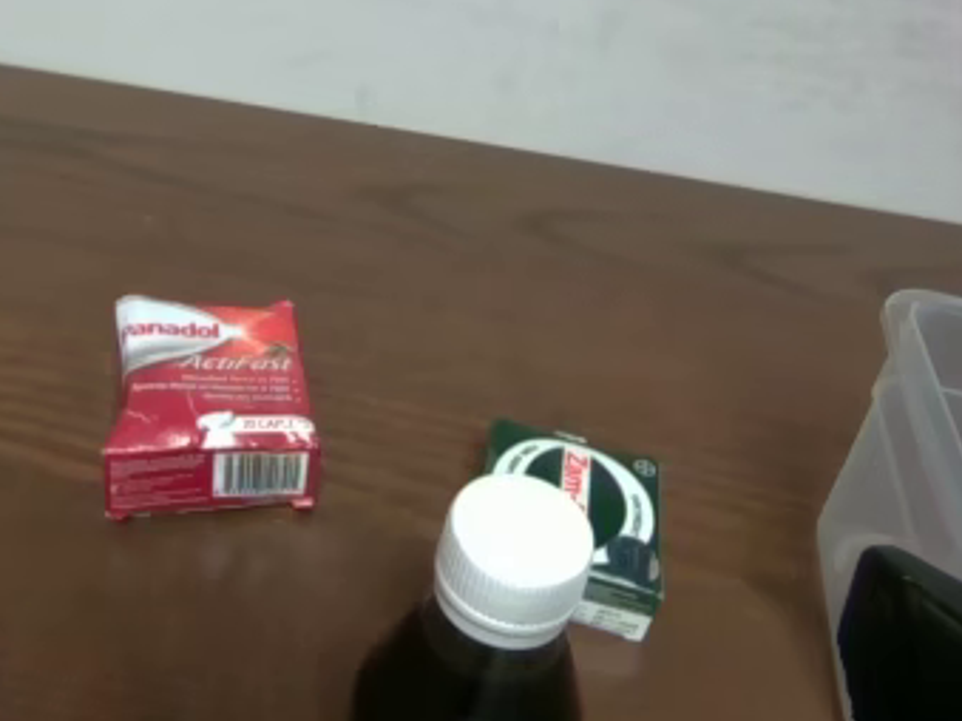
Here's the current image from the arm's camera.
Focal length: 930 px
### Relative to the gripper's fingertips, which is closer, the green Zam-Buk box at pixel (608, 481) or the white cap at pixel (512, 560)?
The white cap

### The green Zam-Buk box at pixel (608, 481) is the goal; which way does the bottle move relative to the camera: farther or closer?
Farther

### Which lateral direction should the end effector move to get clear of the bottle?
Left

